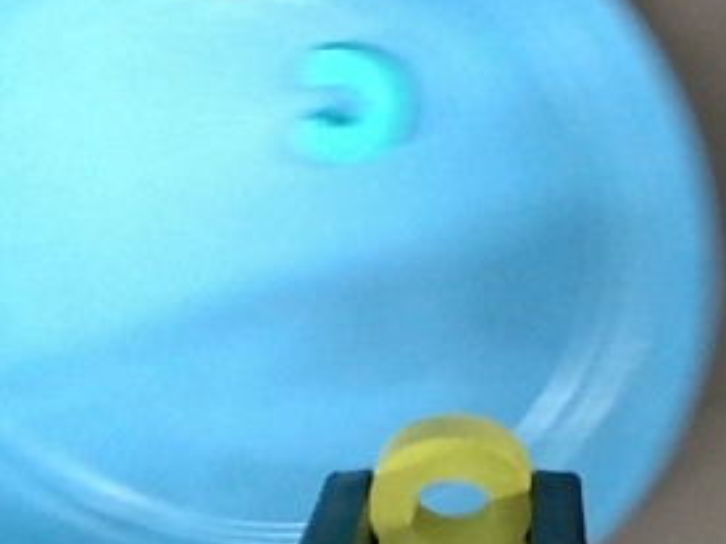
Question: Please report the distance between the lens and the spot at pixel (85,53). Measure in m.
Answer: It's 0.219 meters away.

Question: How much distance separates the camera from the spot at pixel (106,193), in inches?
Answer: Estimated at 9.1 inches.

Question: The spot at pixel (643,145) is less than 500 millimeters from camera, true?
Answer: yes

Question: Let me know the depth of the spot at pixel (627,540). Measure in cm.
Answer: It's about 25.9 centimeters away.

